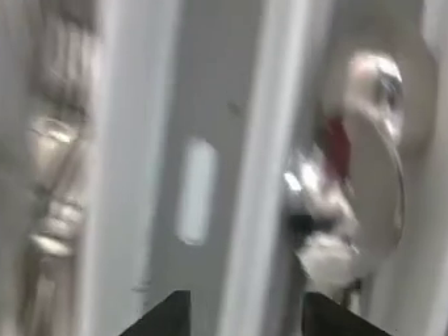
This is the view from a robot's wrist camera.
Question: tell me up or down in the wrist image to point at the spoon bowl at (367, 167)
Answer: up

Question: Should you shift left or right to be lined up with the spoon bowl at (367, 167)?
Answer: right

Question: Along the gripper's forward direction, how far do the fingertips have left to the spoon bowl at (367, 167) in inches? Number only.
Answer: 1.3

